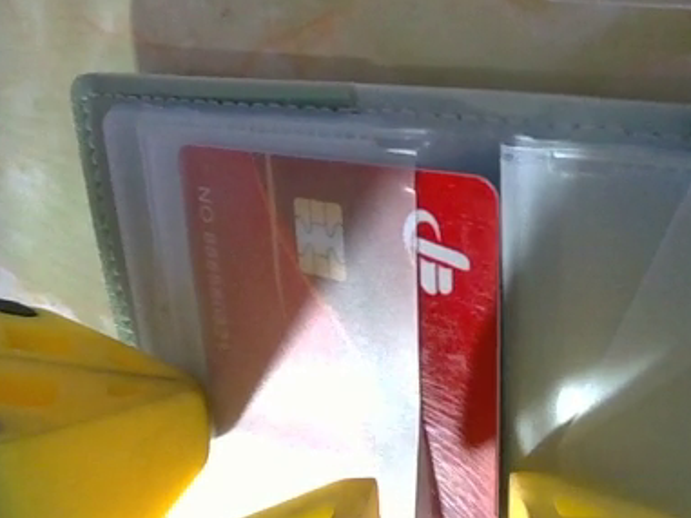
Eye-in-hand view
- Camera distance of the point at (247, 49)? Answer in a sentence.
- The point at (247, 49) sits about 0.107 meters away.
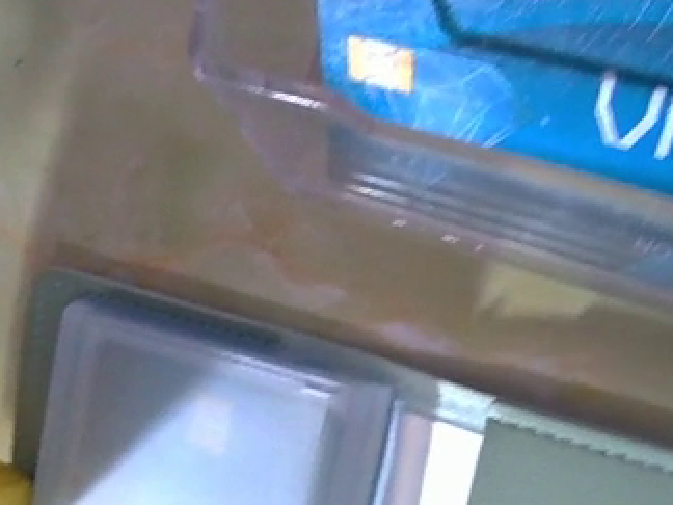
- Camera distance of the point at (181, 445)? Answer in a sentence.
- The point at (181, 445) sits about 0.159 meters away.
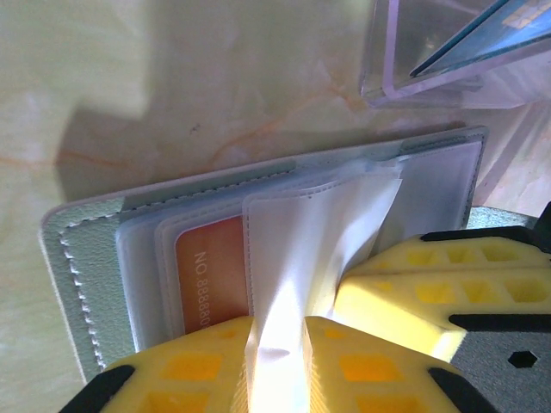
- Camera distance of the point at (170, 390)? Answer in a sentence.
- The point at (170, 390) sits about 0.059 meters away.
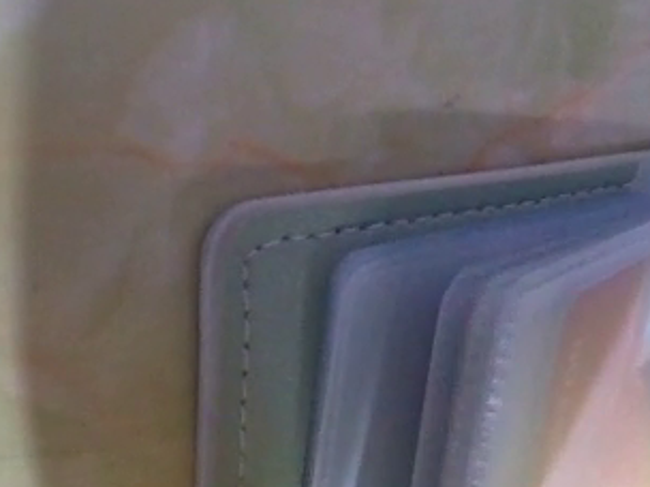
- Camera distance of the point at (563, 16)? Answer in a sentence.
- The point at (563, 16) sits about 0.092 meters away.
